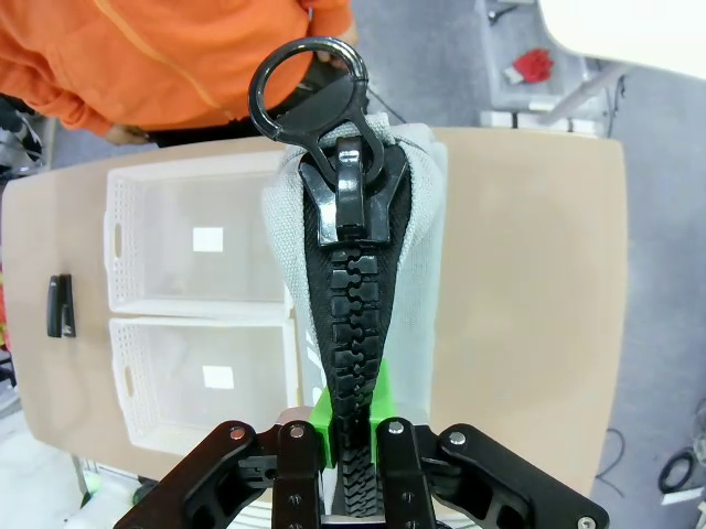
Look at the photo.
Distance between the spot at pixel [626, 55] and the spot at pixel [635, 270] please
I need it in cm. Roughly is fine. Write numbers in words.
one hundred twelve centimetres
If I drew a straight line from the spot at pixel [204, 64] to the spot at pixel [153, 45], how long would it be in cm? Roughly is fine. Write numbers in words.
eight centimetres
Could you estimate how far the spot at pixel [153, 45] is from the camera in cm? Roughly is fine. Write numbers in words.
thirty-seven centimetres
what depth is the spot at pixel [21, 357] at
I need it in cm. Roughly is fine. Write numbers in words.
sixty-five centimetres
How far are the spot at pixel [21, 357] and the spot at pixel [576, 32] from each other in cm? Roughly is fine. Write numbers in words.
one hundred twenty-four centimetres
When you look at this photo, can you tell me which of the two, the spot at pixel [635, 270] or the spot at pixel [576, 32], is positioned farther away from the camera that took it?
the spot at pixel [635, 270]
